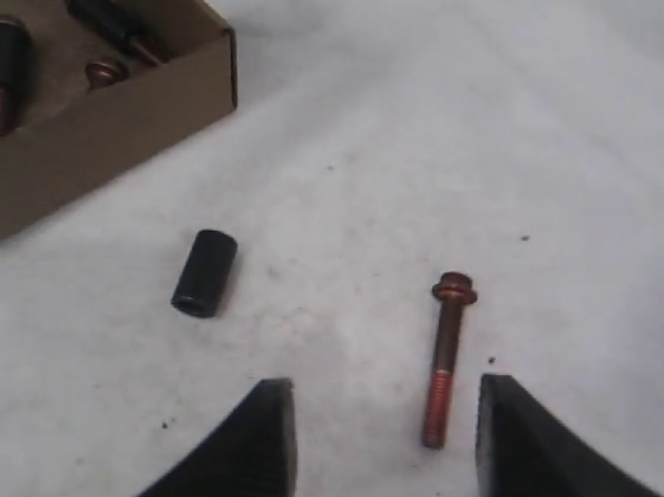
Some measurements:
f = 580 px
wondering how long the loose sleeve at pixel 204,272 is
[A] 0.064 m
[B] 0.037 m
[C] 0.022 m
B
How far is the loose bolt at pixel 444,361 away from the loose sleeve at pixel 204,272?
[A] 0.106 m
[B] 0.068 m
A
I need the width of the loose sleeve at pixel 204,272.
0.018 m
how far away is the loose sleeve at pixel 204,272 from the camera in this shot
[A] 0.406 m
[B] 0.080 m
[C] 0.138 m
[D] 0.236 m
D
